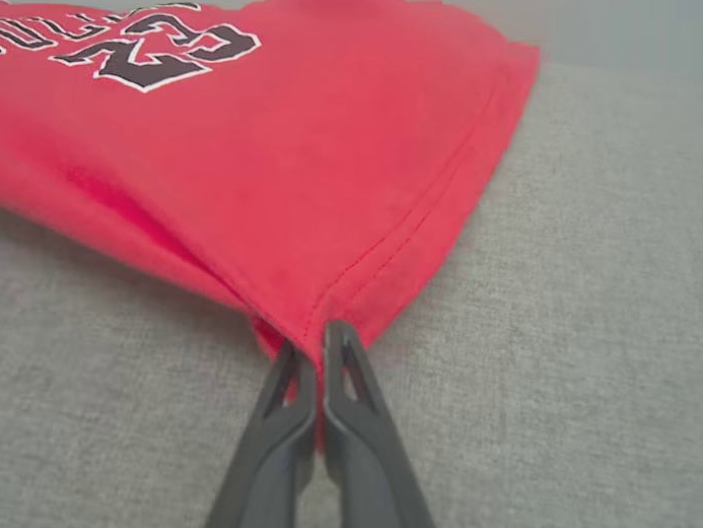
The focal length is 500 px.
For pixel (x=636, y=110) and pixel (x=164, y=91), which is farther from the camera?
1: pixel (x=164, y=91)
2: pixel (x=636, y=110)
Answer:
2
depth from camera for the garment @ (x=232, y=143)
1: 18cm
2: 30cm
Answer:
1
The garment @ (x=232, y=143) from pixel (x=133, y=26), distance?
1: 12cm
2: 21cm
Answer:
1
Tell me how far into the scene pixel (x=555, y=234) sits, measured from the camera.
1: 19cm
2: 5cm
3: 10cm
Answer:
1
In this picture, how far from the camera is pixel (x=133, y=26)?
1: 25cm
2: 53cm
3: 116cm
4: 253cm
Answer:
1
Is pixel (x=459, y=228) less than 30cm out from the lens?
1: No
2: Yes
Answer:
2
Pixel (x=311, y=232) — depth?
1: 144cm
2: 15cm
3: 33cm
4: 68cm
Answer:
2
